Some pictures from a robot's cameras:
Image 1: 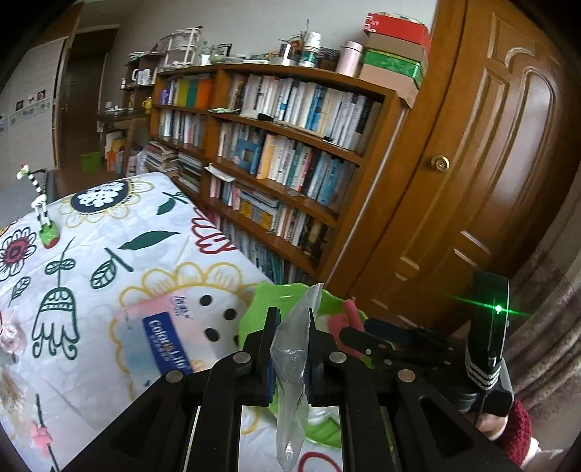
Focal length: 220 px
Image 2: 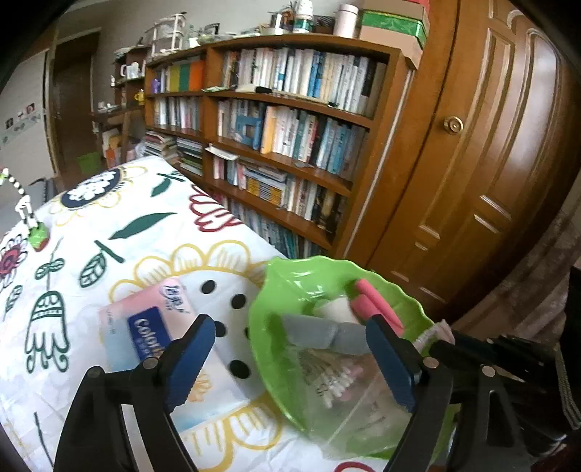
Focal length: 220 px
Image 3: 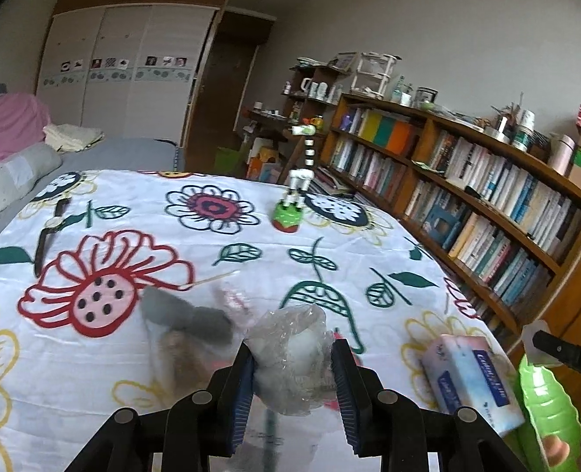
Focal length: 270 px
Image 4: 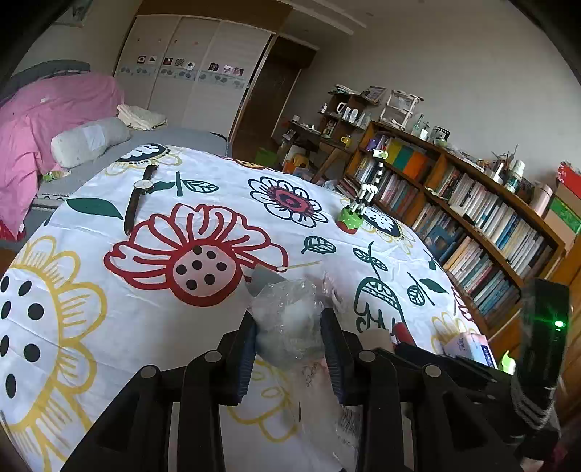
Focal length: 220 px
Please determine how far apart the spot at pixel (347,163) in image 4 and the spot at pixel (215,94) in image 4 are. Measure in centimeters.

About 237.2 cm.

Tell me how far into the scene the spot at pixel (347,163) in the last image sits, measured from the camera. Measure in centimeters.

About 174.4 cm.

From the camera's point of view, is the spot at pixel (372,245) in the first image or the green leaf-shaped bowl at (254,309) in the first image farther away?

The spot at pixel (372,245) in the first image.

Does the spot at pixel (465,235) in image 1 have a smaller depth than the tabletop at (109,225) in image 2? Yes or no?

No.

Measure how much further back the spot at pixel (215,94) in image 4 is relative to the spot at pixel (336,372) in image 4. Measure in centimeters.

About 243.9 cm.

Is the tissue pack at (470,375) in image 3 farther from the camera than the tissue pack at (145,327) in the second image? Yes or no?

Yes.

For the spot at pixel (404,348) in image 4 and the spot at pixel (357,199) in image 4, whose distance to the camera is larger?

The spot at pixel (357,199) in image 4.

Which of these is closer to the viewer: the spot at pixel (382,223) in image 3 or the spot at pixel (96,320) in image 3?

The spot at pixel (96,320) in image 3.

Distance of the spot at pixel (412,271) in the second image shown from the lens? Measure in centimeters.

About 97.1 cm.

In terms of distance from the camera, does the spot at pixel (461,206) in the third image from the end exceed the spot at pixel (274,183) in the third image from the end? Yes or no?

No.

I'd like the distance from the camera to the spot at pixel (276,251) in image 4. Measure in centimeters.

About 27.3 cm.

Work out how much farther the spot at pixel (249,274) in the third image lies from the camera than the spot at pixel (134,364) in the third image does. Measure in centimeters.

About 13.1 cm.

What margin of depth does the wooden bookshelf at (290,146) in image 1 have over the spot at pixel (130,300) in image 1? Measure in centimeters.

About 60.7 cm.

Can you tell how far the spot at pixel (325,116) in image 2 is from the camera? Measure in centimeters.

About 68.5 cm.

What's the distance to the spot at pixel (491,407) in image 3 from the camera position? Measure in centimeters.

About 15.5 cm.

